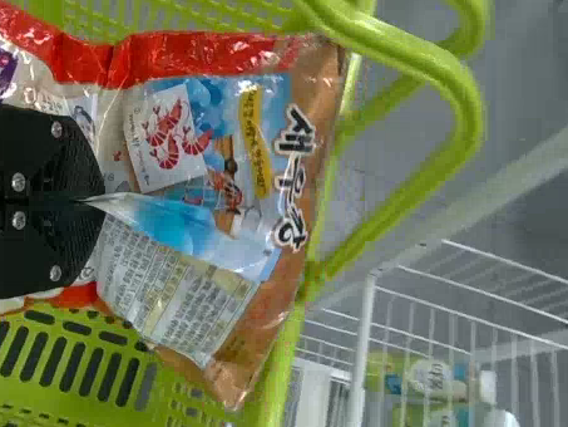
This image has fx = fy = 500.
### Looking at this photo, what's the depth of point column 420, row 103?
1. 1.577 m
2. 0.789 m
1. 1.577 m

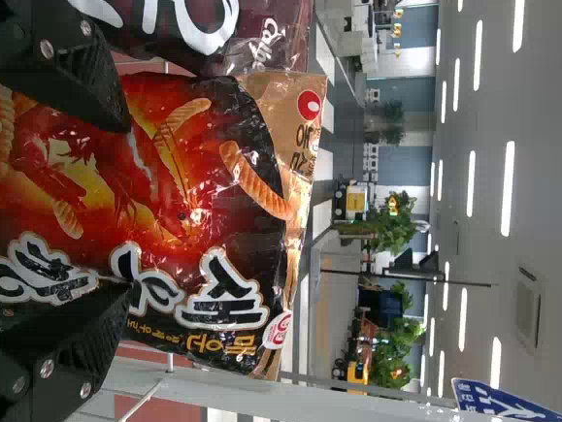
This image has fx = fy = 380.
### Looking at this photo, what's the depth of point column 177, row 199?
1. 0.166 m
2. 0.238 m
1. 0.166 m

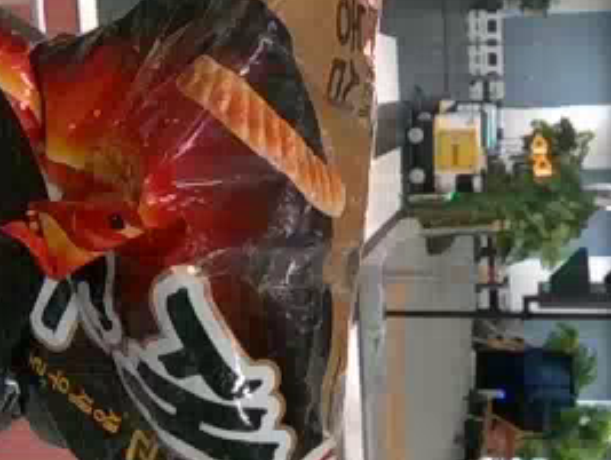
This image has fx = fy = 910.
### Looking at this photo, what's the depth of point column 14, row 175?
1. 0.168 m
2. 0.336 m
1. 0.168 m

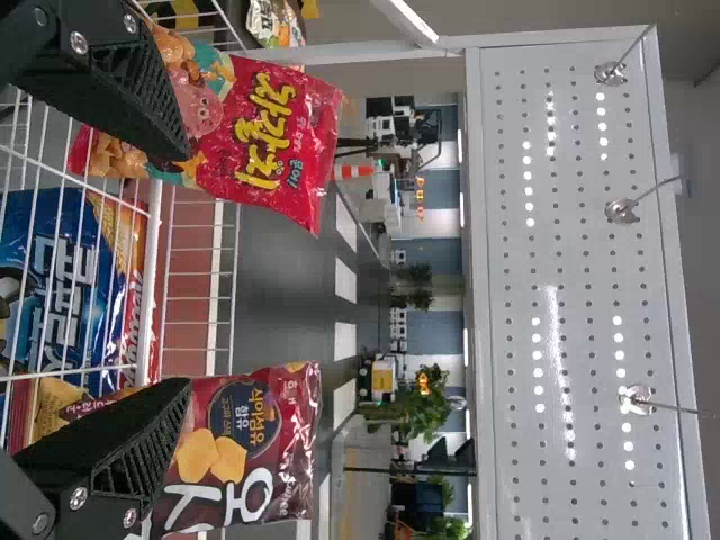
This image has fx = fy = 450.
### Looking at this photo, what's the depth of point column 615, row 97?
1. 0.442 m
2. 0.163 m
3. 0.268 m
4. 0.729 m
1. 0.442 m

